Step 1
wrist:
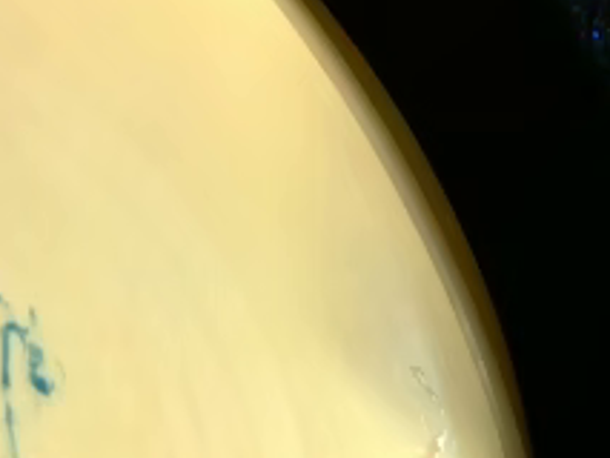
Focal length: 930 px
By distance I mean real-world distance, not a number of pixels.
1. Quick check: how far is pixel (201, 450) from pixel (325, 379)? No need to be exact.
2 cm.
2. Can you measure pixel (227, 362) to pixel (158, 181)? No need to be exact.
2 cm.
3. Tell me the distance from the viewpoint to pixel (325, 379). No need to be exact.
11 cm.
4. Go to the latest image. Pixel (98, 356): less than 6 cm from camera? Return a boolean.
False
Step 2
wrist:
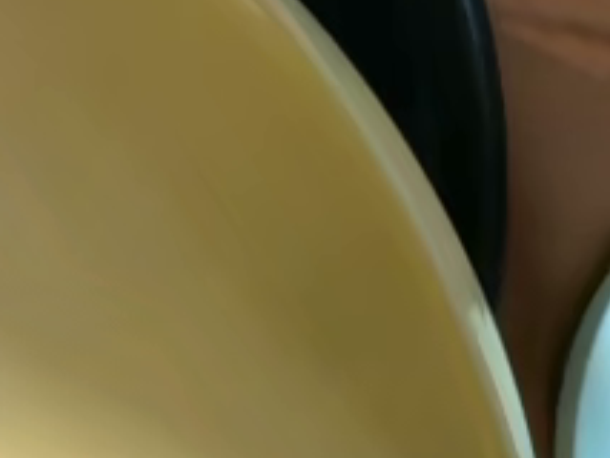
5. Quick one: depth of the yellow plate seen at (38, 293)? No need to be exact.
13 cm.
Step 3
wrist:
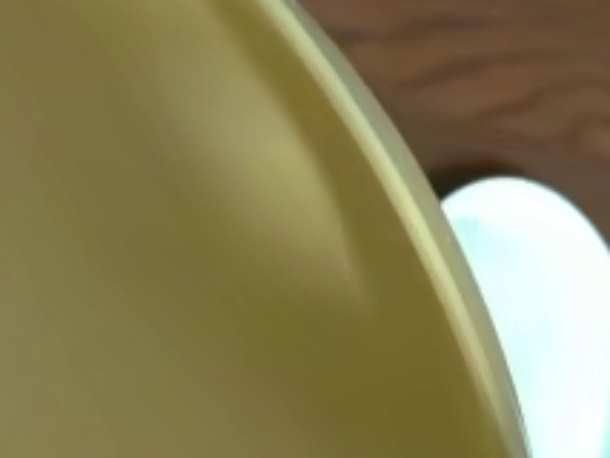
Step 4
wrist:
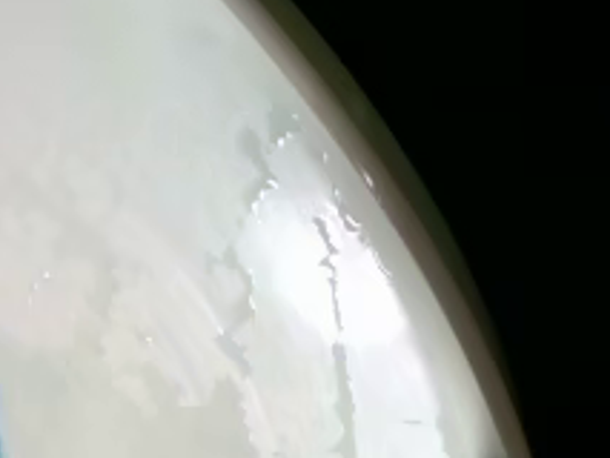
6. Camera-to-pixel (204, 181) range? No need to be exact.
9 cm.
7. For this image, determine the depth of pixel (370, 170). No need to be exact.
8 cm.
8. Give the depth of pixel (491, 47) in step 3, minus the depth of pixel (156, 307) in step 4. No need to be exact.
35 cm.
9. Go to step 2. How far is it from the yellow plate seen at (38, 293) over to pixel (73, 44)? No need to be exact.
3 cm.
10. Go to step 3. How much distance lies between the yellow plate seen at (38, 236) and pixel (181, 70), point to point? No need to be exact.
3 cm.
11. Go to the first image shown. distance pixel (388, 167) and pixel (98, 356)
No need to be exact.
5 cm.
